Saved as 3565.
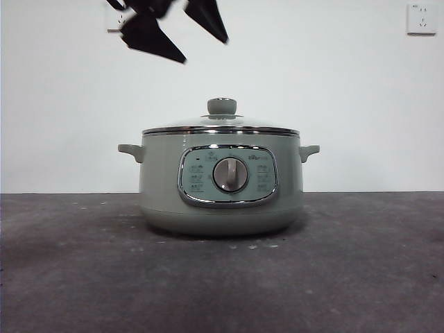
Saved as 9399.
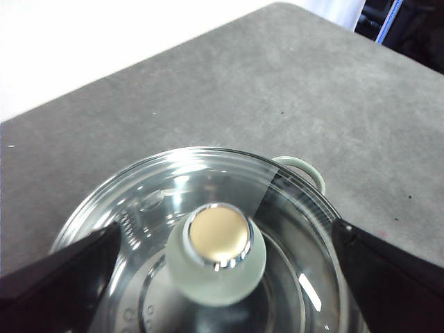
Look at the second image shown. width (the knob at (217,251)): 6.5 cm
